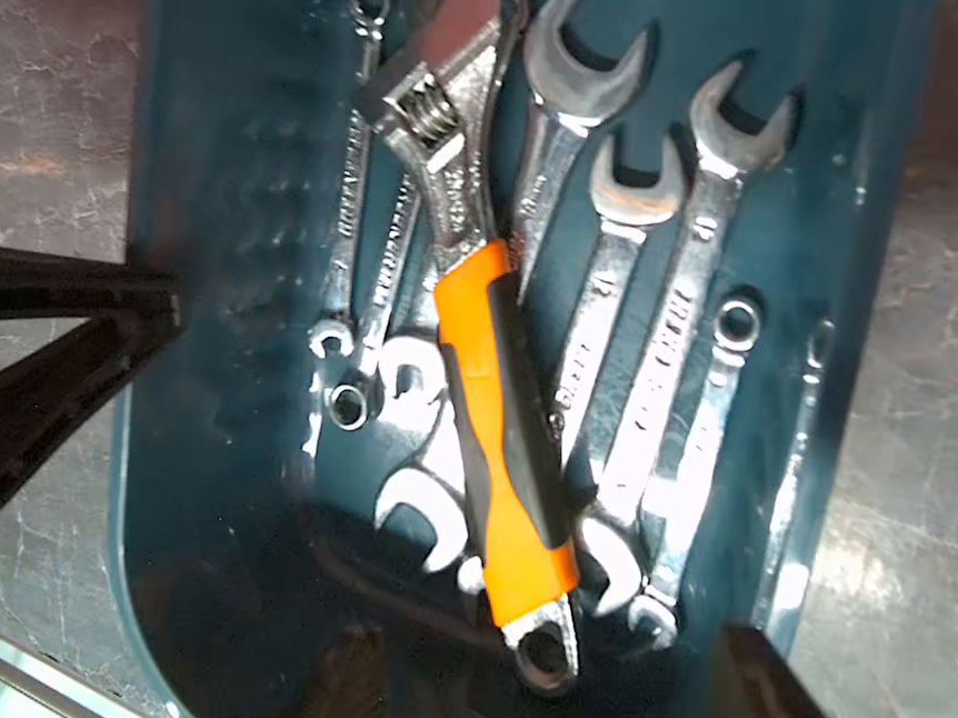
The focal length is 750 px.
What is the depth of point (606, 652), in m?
0.22
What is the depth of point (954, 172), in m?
0.18
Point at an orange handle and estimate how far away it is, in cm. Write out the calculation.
Position in the image: (516, 481)
Edges: (468, 258), (538, 608)
Span in the image = √((538 - 468)² + (608 - 258)²) = 357 px
True span ≈ 9.6 cm
Distance = focal length · true span / span in the image = 750 · 9.6 / 357 = 20.2 cm
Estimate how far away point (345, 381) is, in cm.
24.4
